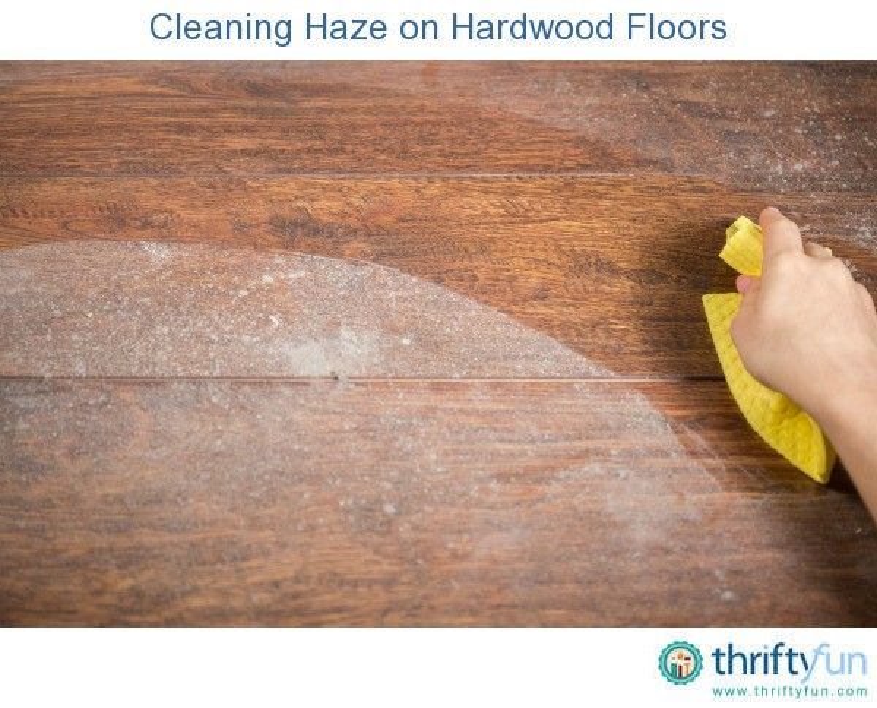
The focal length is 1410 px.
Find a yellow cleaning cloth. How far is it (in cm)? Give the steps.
Pixel: (744, 386)
Edge pixels: (730, 226), (823, 483)
Apparent size = √((823 - 730)² + (483 - 226)²) = 273 px
True size ≈ 19.0 cm
Distance = focal length · true size / apparent size = 1410 · 19.0 / 273 = 98.1 cm
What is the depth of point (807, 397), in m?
0.952
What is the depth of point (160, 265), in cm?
104.6
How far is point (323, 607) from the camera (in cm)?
96.9
